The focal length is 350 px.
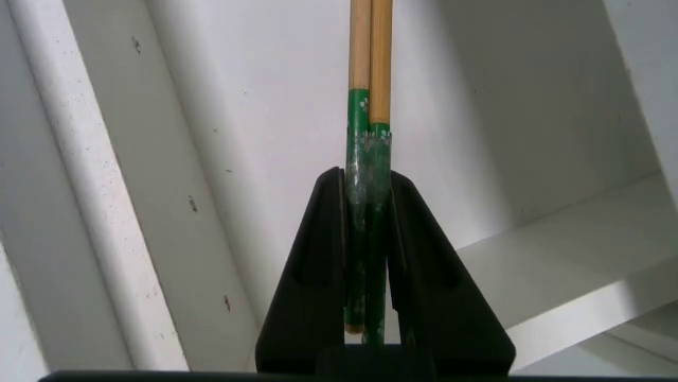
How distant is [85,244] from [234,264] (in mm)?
124

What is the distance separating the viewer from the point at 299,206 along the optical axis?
0.834 ft

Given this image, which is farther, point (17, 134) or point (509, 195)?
point (509, 195)

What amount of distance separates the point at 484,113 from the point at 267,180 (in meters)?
0.192

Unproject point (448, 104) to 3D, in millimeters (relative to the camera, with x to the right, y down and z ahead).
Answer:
(94, -73, 287)

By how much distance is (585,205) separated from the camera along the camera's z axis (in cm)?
28.9

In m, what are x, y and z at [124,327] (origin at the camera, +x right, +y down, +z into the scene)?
(-0.085, 0.054, 0.135)

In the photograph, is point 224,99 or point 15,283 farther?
point 224,99

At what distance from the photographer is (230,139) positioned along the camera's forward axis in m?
0.252

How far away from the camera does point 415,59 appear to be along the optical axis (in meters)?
0.285

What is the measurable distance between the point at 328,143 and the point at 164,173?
118mm

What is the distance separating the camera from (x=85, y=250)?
0.433 feet

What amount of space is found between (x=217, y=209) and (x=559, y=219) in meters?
0.269

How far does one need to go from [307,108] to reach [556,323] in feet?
0.660

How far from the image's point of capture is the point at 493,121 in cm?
29.4

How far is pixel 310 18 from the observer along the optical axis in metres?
0.261

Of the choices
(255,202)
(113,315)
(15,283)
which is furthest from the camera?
(255,202)

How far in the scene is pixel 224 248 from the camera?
0.781ft

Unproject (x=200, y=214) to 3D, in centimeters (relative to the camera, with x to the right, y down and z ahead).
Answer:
(-8.6, 1.5, 21.6)

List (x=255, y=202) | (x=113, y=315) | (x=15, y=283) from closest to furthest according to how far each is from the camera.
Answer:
(x=15, y=283) → (x=113, y=315) → (x=255, y=202)

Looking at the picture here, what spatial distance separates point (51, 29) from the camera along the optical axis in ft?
0.452

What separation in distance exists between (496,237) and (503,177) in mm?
52

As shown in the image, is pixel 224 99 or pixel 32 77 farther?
pixel 224 99
